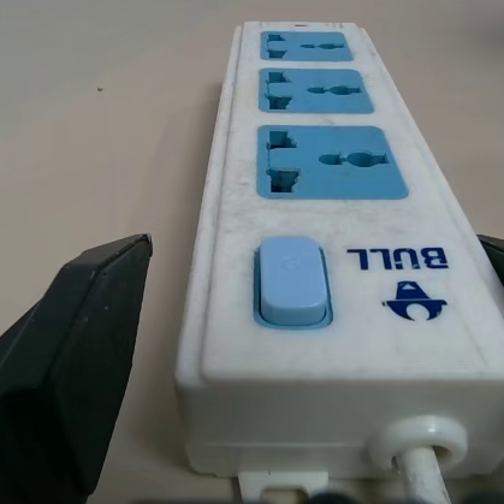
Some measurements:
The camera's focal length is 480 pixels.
Right or left: which direction should I push the white charger to close its gap with the photo's centre line? left
If the arm's fingers were set just wide enough for the blue switch, would they be too narrow for the white charger? yes
Would turning the camera to the left make the white charger drift toward the edge of the frame? yes
If a label said the white charger is shorter than the blue switch, would the label be inaccurate? yes
